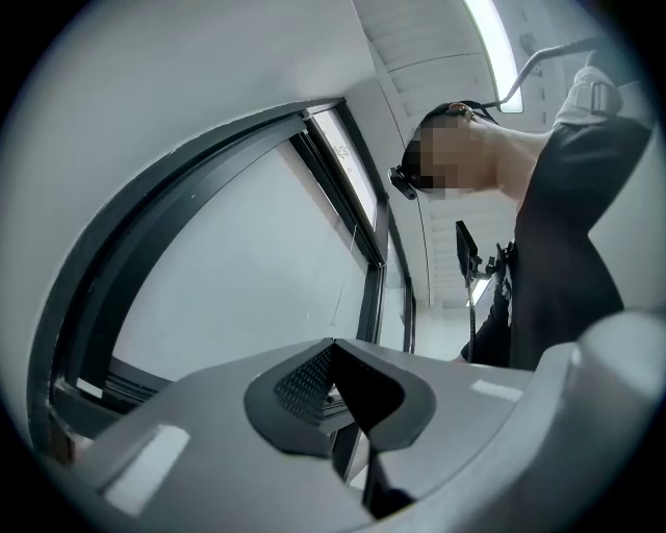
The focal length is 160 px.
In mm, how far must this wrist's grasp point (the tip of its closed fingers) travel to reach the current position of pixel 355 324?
748

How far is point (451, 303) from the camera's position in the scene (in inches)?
121.33

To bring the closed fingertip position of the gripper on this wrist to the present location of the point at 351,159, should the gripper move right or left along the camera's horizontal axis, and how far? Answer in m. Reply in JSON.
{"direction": "right", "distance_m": 0.137}

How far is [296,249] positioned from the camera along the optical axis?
489 millimetres

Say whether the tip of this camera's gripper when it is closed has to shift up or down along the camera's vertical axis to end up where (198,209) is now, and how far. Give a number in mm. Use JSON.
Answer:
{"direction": "up", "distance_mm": 142}

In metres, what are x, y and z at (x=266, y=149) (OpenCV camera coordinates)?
(-0.156, -0.272, 0.300)

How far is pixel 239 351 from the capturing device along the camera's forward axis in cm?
29.4

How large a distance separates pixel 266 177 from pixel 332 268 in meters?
0.418

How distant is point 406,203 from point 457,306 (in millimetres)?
2935

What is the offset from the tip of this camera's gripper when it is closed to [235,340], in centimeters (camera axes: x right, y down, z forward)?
(-22.2, 11.0, 18.1)

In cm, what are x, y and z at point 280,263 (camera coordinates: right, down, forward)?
(-15.2, -0.6, 43.1)

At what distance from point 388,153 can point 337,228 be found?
3.682ft

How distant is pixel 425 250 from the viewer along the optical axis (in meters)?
2.066

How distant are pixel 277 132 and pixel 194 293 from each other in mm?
424

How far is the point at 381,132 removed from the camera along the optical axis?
1.106 m

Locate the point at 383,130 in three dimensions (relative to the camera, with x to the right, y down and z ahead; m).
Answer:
(0.430, -1.185, 1.085)

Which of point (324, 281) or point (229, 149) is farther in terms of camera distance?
point (324, 281)

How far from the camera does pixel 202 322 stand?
23.8 cm

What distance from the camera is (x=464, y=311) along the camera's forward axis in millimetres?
2869

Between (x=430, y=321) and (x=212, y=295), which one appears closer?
(x=212, y=295)

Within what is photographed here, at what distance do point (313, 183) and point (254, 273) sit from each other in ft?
1.458

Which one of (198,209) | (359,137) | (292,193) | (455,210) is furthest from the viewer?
(455,210)

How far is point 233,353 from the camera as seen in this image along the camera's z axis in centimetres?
28.0

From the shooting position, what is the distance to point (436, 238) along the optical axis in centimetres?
195.6

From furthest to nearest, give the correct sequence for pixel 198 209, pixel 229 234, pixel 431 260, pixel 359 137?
1. pixel 431 260
2. pixel 359 137
3. pixel 229 234
4. pixel 198 209

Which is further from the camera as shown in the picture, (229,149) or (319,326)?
(319,326)

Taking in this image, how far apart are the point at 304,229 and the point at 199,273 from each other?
0.355 m
